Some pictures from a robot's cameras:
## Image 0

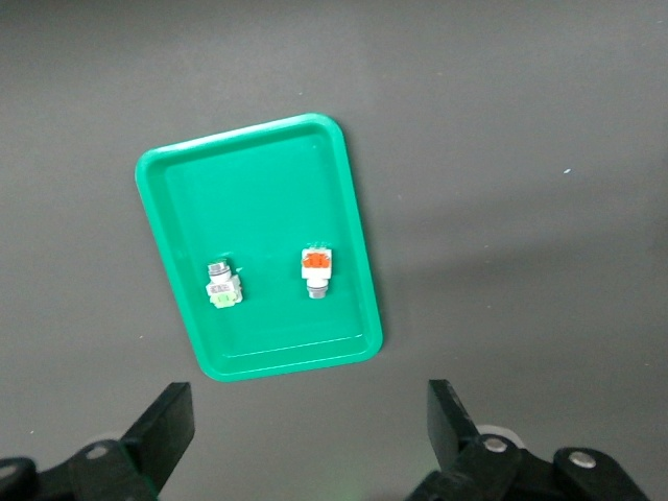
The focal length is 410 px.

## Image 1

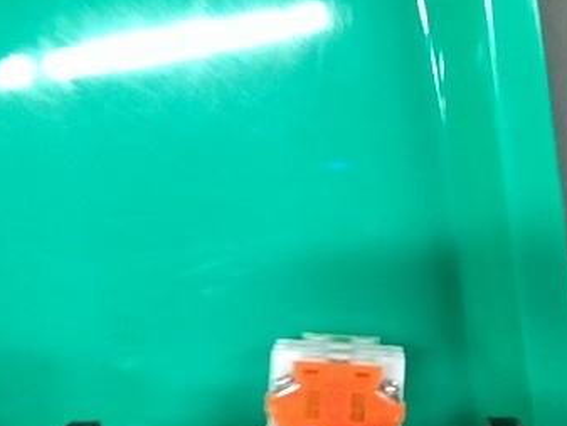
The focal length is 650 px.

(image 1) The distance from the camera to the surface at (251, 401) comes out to 205 mm.
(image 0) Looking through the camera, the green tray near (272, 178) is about 518 mm away.
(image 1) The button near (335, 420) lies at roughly 173 mm from the camera.
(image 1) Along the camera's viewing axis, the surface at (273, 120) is 195 mm out.
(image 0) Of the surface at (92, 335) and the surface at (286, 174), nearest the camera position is the surface at (286, 174).
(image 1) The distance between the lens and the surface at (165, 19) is 196 mm.
